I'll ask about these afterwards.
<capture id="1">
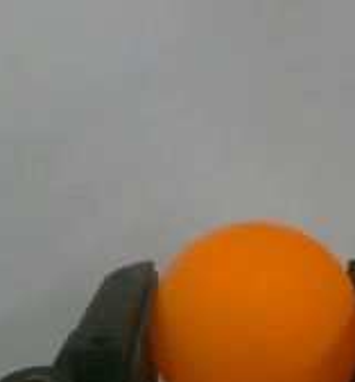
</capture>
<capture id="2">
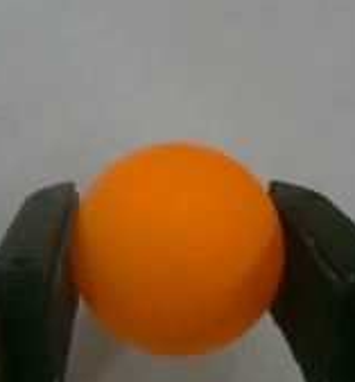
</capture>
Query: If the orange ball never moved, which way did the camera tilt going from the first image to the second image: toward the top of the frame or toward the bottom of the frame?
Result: toward the bottom of the frame
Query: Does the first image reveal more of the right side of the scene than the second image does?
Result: no
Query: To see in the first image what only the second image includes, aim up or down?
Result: down
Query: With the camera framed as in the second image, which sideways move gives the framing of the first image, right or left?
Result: left
